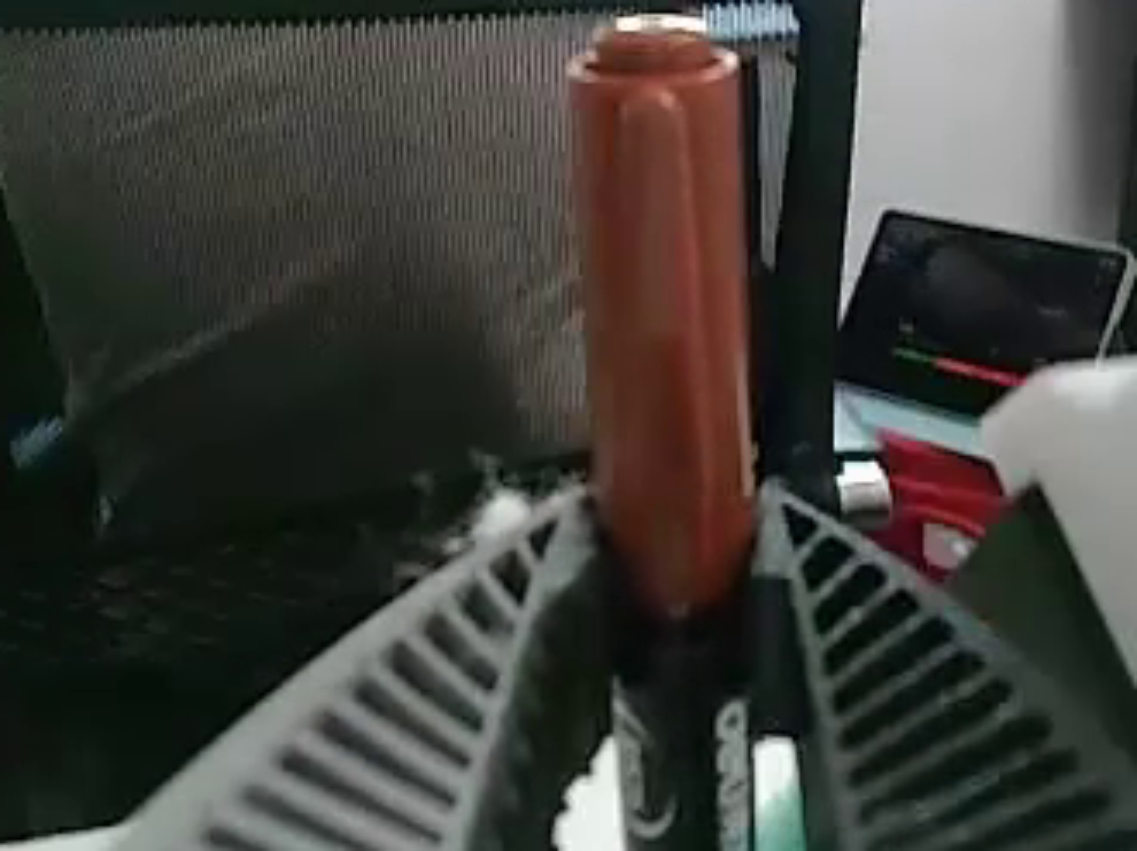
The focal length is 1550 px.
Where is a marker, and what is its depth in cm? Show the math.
Location: (673, 821)
Edges: (605, 535), (753, 529)
Apparent span = sqrt((753 - 605)^2 + (535 - 529)^2) = 148 px
Actual span: about 1.2 cm
Distance from the camera = focal length * actual span / apparent span = 1550 * 1.2 / 148 = 12.6 cm
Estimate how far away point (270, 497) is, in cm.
77.1
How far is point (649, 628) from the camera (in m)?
0.125
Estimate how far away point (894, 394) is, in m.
1.421
